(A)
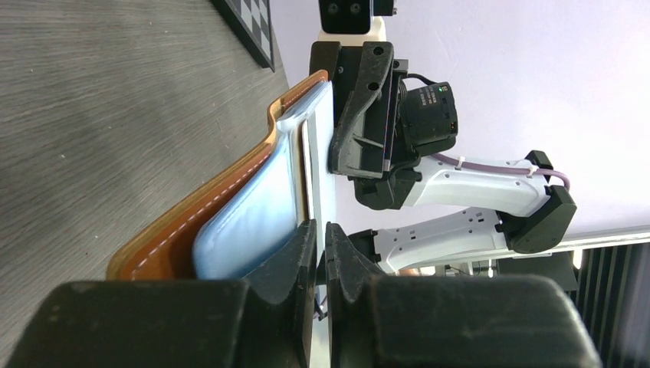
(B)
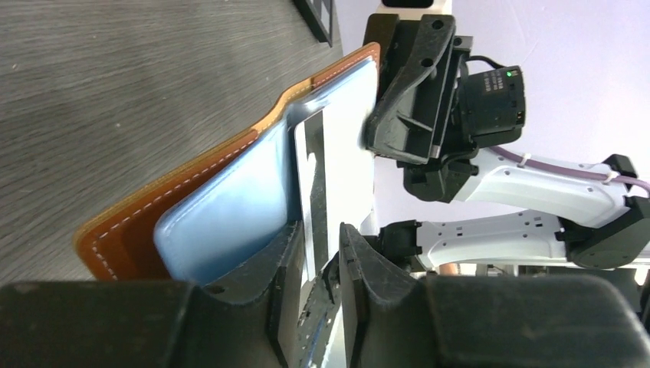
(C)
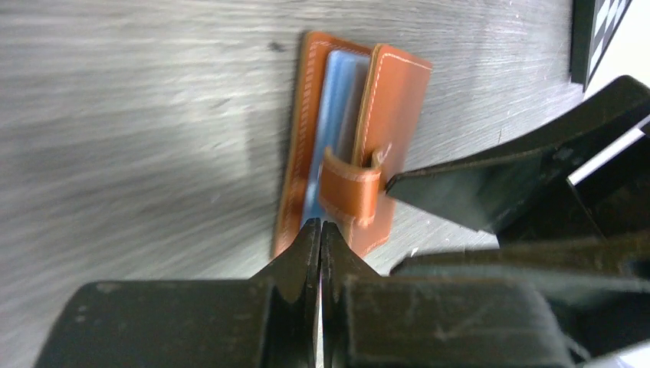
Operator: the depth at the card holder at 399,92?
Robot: Approx. 14.5 cm
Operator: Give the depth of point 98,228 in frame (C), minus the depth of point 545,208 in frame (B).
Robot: -28.0 cm
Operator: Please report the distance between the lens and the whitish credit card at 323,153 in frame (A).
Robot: Approx. 16.9 cm
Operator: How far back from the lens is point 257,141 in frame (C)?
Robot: Approx. 12.9 cm
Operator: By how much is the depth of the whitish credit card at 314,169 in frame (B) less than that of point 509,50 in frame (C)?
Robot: 13.4 cm
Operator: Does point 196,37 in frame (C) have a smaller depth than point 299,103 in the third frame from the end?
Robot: Yep
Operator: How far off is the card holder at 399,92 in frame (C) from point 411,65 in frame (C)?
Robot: Approx. 1.5 cm
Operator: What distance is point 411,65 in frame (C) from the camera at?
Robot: Approx. 14.8 cm
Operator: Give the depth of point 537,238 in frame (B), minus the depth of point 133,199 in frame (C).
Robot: 33.6 cm
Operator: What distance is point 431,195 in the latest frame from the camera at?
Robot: Approx. 17.5 cm
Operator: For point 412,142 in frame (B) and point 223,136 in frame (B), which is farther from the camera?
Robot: Point 223,136 in frame (B)
